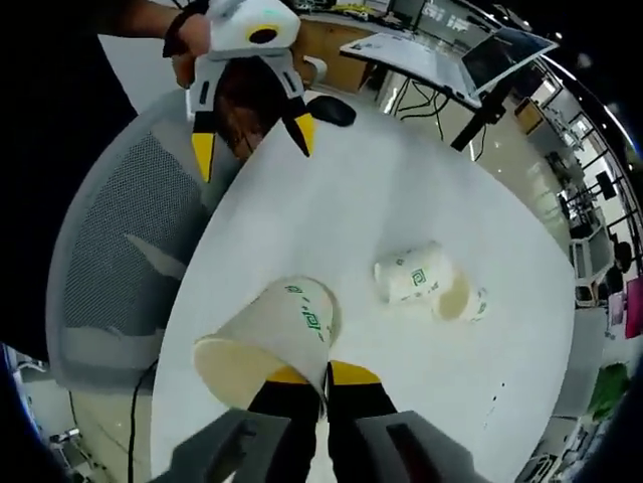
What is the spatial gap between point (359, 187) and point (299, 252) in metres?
0.138

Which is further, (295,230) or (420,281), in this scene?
(295,230)

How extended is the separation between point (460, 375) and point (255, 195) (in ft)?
1.436

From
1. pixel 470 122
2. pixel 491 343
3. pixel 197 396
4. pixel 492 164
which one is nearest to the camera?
pixel 197 396

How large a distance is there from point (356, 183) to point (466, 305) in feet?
0.779

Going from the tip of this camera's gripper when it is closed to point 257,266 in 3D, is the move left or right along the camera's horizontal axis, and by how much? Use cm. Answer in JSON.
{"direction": "left", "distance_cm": 9.5}

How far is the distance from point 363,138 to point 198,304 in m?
0.387

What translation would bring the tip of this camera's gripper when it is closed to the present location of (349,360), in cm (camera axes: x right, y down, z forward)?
(2.3, 7.6, 12.1)

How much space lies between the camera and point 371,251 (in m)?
0.287

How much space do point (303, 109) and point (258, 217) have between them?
158mm

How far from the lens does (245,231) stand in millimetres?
274

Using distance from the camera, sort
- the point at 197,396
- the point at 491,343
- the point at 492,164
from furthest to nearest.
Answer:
the point at 492,164
the point at 491,343
the point at 197,396

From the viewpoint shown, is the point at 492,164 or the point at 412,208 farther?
the point at 492,164

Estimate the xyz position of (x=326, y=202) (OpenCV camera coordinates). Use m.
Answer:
(0.005, -0.081, 0.298)

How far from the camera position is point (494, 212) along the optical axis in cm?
34.7

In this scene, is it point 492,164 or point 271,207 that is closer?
point 271,207

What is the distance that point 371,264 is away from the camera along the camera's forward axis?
283 mm

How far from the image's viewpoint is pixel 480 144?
1510 mm

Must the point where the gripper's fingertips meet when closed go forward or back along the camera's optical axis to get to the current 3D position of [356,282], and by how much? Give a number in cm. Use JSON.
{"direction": "forward", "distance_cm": 14.7}

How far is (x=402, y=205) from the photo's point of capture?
313 mm

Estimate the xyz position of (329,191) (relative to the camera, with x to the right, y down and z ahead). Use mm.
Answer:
(10, -100, 303)

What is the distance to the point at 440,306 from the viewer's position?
9.86 inches

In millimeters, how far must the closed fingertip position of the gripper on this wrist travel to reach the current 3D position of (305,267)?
154

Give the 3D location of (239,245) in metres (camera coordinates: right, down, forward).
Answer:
(-0.112, -0.018, 0.269)

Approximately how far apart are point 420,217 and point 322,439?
369mm

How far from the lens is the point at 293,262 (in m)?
0.272

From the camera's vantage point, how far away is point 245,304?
9.90 inches
